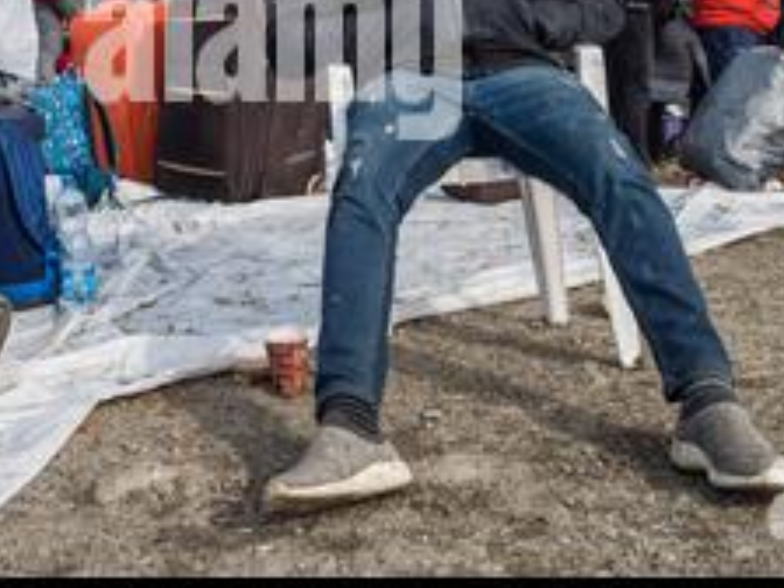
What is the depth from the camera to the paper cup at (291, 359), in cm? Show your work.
Edge pixels: (286, 328), (291, 398)
Actual size across the line of sight ≈ 16.7 cm
Size in the image = √((291 - 286)² + (398 - 328)²) = 70 px
Focal length ≈ 1420 px
Depth = focal length · actual size / size in the image = 1420 · 16.7 / 70 = 338.8 cm
